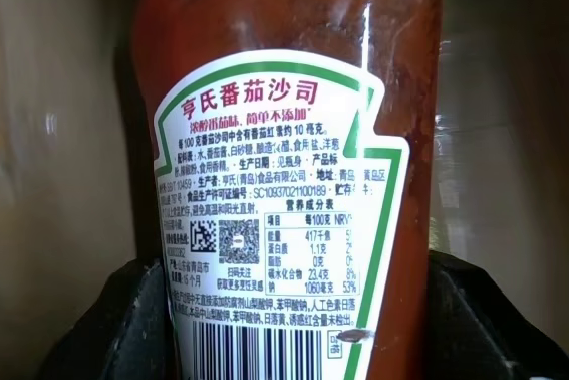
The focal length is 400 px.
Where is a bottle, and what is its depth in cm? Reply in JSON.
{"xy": [288, 92], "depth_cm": 6.7}
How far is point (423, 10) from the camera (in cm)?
7.2
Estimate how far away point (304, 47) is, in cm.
6.7
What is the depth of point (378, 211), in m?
0.07
